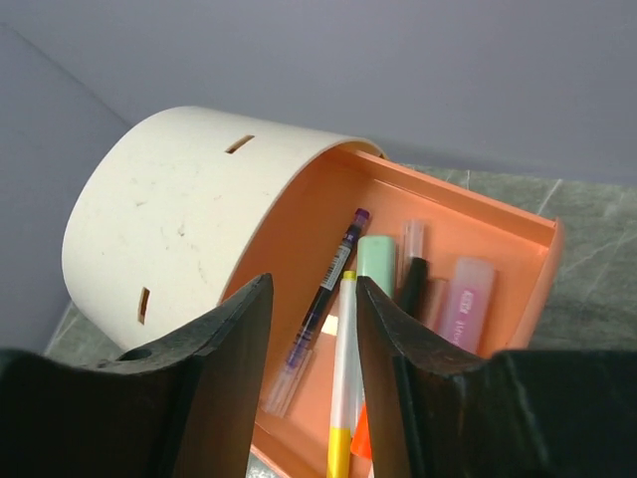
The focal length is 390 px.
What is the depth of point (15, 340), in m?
0.597
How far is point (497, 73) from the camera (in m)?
0.318
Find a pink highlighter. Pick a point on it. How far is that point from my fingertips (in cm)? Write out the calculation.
Where the fingertips would meet: pixel (312, 285), depth ≈ 14.9 cm
Pink highlighter: pixel (472, 283), depth ≈ 22.5 cm
Ahead = object depth - fingertip depth = 22.5 - 14.9 = 7.6 cm
Right of the fingertips ≈ 8.9 cm
Down from the fingertips ≈ 0.8 cm
Straight-line distance = √(ahead² + right² + down²) = √(7.6² + 8.9² + 0.8²) = 11.7 cm
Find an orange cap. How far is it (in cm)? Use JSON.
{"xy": [361, 445], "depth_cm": 21.3}
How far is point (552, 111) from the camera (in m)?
0.333
